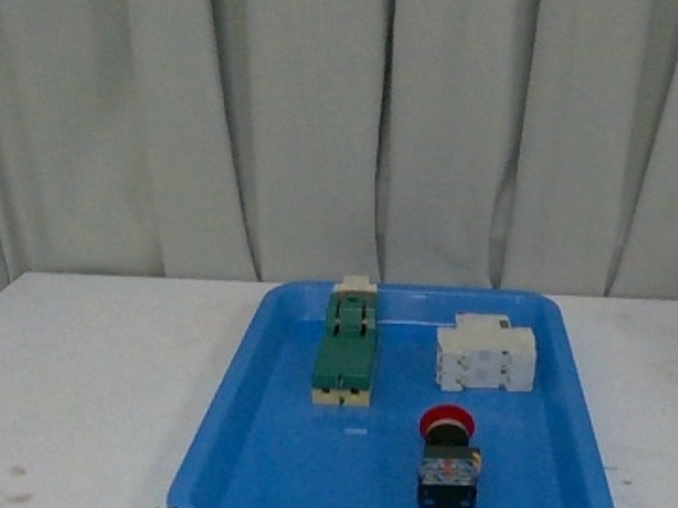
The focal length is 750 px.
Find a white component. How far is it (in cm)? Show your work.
Pixel: (484, 352)
Edge pixels: (437, 352), (535, 352)
Span in the image = 535 - 437 = 98 px
Real span: about 7.7 cm
Distance from the camera = focal length * real span / span in the image = 750 * 7.7 / 98 = 58.9 cm
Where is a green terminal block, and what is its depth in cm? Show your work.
Pixel: (343, 371)
Edge pixels: (323, 338), (376, 345)
Span in the image = sqrt((376 - 323)^2 + (345 - 338)^2) = 53 px
Real span: about 4.3 cm
Distance from the camera = focal length * real span / span in the image = 750 * 4.3 / 53 = 60.8 cm
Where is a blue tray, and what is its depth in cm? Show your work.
Pixel: (285, 469)
Edge pixels: (210, 409), (590, 428)
Span in the image = sqrt((590 - 210)^2 + (428 - 409)^2) = 380 px
Real span: about 26.4 cm
Distance from the camera = focal length * real span / span in the image = 750 * 26.4 / 380 = 52.1 cm
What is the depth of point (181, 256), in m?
0.736
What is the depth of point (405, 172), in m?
0.676
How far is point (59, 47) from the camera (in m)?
0.623
